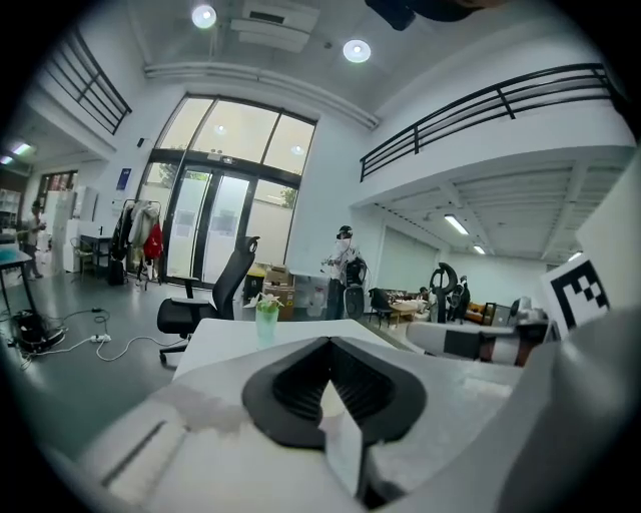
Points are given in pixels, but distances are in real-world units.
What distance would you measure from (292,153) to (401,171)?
7.475ft

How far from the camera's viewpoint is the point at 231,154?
2.428 metres

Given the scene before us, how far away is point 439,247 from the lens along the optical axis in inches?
181.22

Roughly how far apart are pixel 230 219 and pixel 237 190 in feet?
1.978

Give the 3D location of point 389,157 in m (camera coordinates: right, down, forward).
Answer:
(1.262, -1.941, 2.454)

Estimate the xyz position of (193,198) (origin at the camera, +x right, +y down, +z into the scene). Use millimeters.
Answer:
(-2521, -1169, 2302)

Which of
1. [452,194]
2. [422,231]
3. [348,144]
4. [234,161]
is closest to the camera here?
[452,194]

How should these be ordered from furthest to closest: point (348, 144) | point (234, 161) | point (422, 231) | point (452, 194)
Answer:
1. point (422, 231)
2. point (348, 144)
3. point (234, 161)
4. point (452, 194)

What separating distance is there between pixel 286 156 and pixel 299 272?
248.0 centimetres

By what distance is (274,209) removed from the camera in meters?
2.937

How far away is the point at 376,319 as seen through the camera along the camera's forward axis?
3.297 meters

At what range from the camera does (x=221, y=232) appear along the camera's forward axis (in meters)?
2.599

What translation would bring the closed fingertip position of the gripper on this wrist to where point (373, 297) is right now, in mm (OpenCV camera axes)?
(1130, 826, 3199)

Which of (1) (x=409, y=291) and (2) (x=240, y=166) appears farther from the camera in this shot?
(1) (x=409, y=291)

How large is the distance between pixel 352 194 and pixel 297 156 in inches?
58.20

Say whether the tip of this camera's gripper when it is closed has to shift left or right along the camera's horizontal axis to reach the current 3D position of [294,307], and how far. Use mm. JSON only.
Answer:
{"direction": "left", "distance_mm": 527}

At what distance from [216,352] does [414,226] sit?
4.872 meters

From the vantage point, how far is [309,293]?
2716 mm

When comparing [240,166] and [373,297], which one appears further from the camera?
[373,297]

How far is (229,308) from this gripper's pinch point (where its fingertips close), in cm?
123.2

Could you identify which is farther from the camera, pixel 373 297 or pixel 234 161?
pixel 373 297

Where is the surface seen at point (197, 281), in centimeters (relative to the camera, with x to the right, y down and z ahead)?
(-115.9, 20.7, 115.6)

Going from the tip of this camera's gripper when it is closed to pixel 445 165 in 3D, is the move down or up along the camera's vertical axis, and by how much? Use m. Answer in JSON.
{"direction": "up", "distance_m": 1.215}

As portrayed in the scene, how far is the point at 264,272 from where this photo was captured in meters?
2.763

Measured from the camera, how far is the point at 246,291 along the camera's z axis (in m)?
2.573

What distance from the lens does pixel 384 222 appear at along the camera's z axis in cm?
358.6

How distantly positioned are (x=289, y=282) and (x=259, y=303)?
209.2 cm
